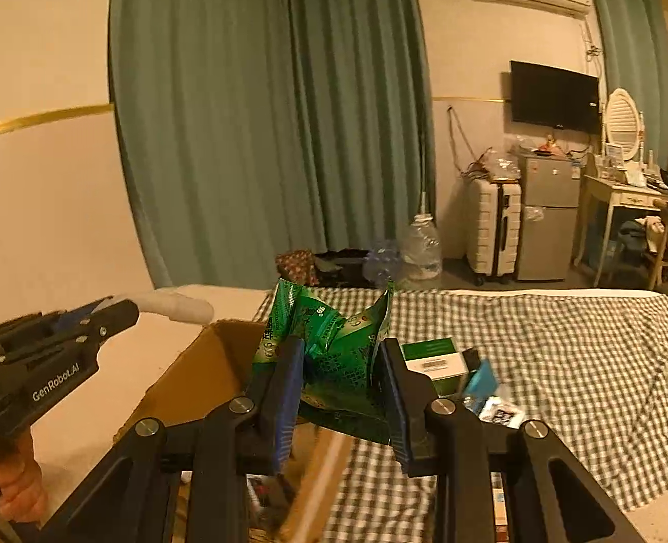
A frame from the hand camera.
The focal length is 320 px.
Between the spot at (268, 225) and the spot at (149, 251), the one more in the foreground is the spot at (149, 251).
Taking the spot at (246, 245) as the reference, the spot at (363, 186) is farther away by 2.5 feet.
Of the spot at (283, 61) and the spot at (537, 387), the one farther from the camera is the spot at (283, 61).
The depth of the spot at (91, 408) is 1.5 feet.
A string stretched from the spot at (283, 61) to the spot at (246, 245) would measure 4.3 feet.
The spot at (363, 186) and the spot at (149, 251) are 5.4 feet apart.
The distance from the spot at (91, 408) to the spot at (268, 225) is 4.4 feet.
